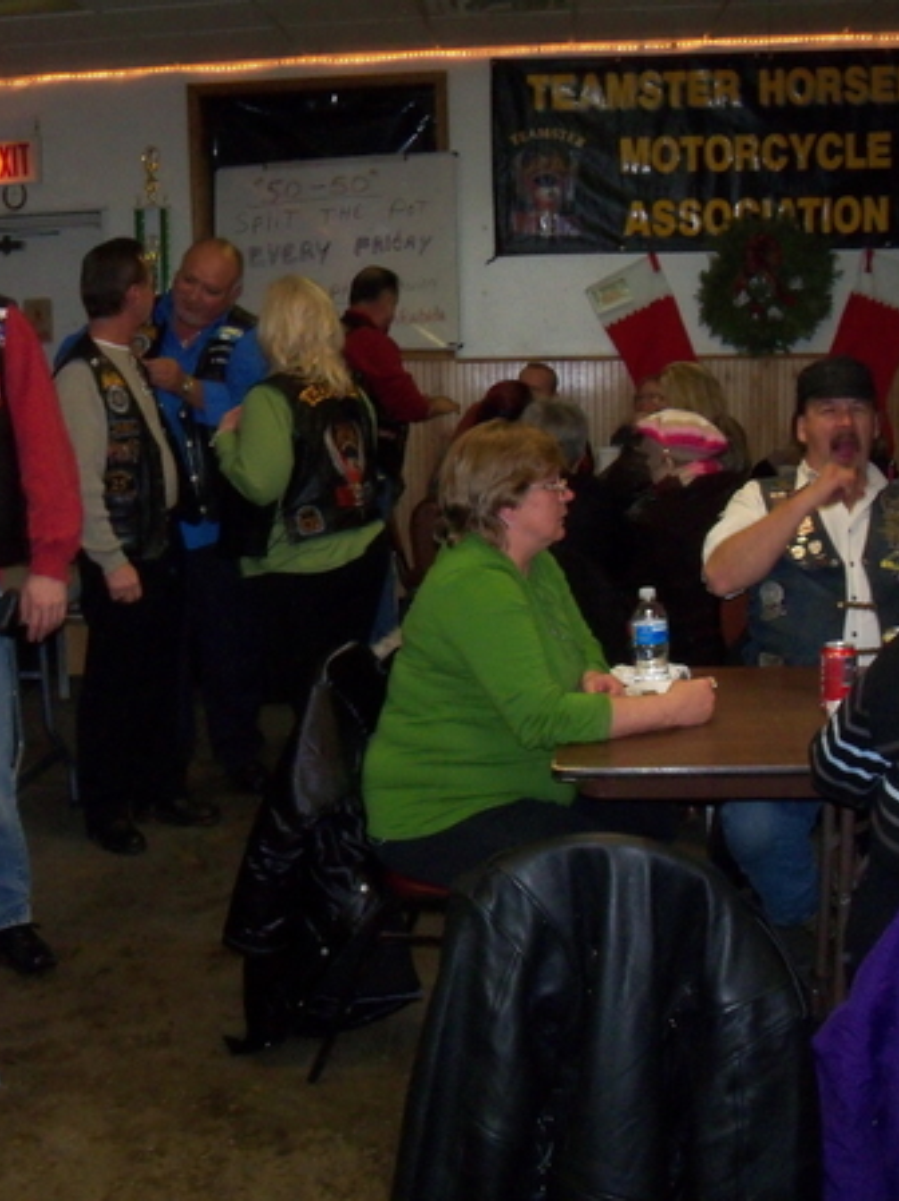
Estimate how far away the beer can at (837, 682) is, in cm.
313.3
